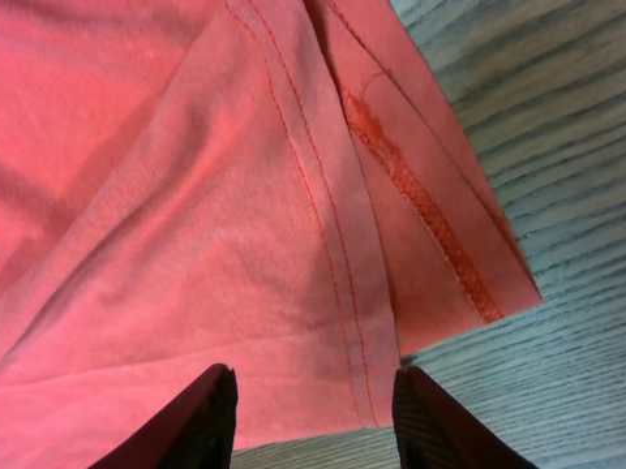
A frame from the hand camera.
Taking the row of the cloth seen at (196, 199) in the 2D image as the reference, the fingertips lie below it.
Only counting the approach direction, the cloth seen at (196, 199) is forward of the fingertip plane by 7.6 cm.
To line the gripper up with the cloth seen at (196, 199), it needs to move 4.4 cm left.
